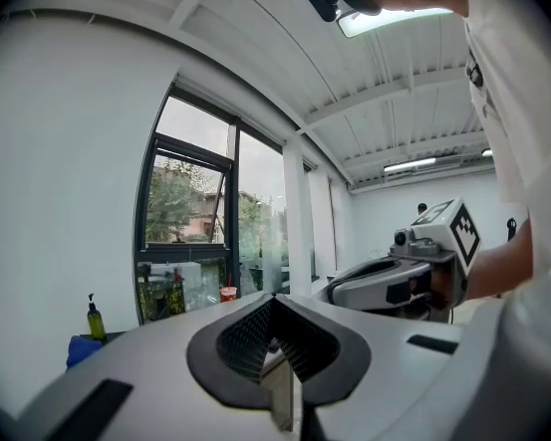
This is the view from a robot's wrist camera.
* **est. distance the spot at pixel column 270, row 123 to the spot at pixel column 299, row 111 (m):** 0.47
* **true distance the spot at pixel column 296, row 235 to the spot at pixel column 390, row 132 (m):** 2.64
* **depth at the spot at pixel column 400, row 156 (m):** 2.64
